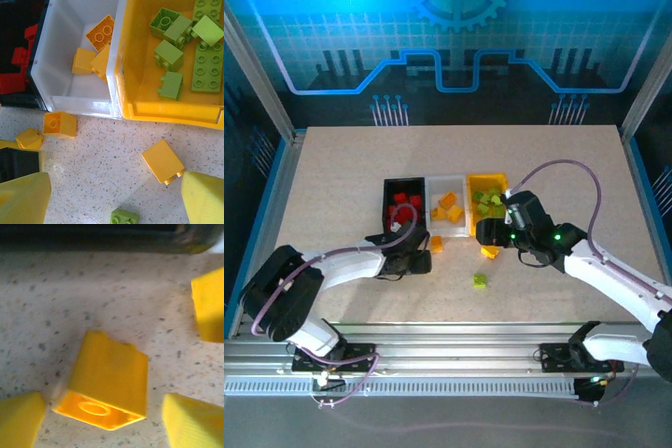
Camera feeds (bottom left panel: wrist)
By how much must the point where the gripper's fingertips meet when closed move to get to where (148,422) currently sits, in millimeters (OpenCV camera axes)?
(26, 14, 10)

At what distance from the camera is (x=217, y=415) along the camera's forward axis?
0.072 meters

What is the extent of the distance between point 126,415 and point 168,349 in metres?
0.042

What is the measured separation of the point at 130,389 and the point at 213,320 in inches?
2.03

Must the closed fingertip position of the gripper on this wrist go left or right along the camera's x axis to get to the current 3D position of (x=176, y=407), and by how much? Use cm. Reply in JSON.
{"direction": "right", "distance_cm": 3.3}

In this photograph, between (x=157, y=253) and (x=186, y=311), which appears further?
(x=186, y=311)

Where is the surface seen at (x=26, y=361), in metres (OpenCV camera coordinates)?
(-0.042, 0.013, 0.086)

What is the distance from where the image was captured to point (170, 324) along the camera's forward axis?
3.93 inches

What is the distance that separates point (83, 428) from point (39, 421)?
23mm

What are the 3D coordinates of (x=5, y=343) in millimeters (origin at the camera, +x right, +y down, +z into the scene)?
(-52, 4, 84)

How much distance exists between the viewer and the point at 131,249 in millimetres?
65

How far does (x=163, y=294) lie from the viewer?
0.319ft

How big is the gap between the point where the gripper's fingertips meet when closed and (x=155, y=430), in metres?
0.038

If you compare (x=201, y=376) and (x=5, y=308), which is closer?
(x=5, y=308)

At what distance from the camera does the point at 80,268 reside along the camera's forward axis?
8.7cm

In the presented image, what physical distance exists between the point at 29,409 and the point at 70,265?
0.070m

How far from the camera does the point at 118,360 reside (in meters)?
0.081

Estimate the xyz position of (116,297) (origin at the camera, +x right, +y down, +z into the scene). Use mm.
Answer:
(2, -19, 92)

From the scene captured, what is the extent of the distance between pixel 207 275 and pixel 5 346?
0.102 m

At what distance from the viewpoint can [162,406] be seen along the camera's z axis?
0.104m

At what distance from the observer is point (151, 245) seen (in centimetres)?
6.4

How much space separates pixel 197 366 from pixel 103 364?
0.194 ft

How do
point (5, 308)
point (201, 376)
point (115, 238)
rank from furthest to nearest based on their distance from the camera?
point (201, 376) → point (5, 308) → point (115, 238)

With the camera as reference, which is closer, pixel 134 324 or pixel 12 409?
pixel 12 409

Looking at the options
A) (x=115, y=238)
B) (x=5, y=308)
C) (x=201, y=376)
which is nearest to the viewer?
(x=115, y=238)

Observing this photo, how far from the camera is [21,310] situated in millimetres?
84

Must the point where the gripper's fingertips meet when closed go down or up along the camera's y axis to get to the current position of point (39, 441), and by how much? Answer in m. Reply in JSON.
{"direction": "down", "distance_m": 0.021}
